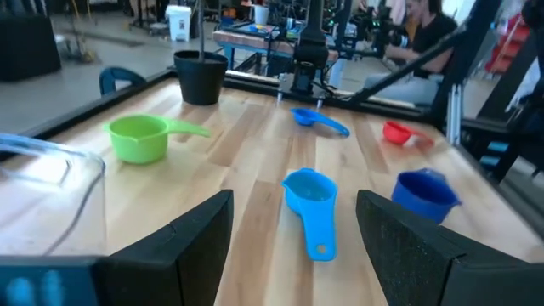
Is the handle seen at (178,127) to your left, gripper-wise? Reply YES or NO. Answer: YES
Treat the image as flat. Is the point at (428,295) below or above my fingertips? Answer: below
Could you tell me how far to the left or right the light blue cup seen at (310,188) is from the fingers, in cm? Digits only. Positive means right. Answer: 4
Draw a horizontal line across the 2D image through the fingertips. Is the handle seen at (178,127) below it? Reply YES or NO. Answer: NO
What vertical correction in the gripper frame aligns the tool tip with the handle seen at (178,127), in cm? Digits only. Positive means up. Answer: -5
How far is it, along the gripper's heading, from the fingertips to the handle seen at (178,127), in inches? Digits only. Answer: 12
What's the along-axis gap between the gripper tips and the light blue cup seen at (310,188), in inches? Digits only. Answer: 9
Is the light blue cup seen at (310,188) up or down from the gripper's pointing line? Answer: down
